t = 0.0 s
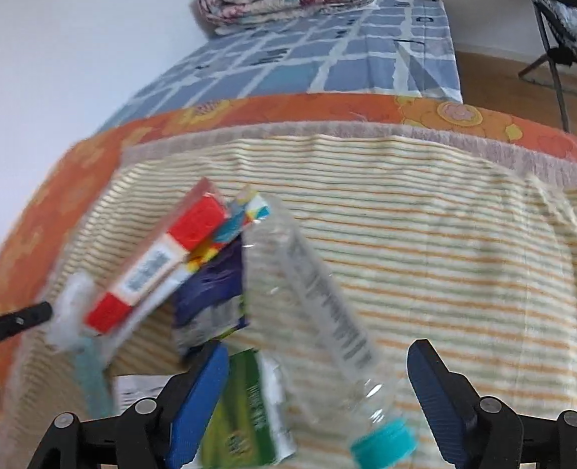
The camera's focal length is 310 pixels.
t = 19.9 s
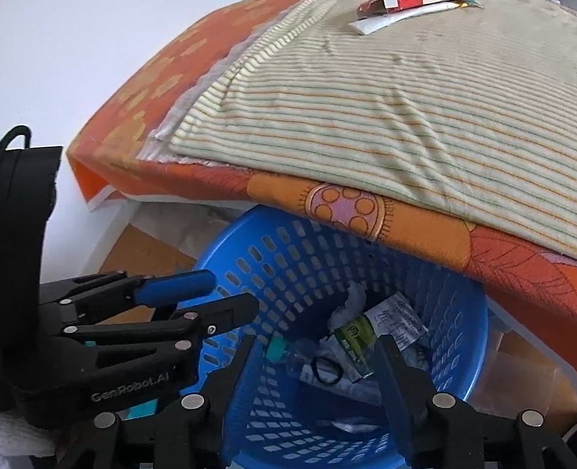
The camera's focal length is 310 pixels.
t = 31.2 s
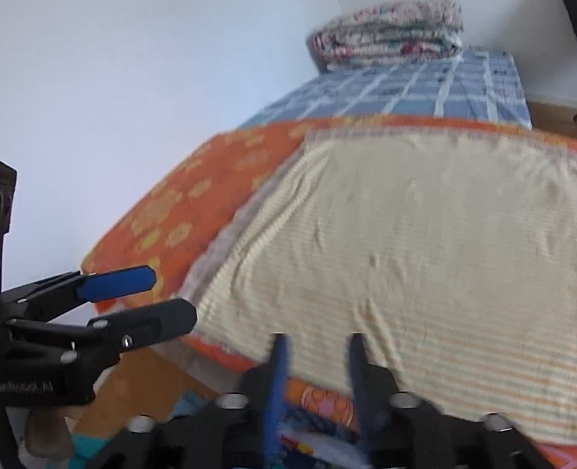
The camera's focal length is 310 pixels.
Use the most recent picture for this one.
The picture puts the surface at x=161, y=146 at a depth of 36 in.
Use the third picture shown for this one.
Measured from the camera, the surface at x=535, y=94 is 48 in away.
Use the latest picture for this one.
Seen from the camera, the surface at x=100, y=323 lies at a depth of 4 in.
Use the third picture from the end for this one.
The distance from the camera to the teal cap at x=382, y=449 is 4 in.
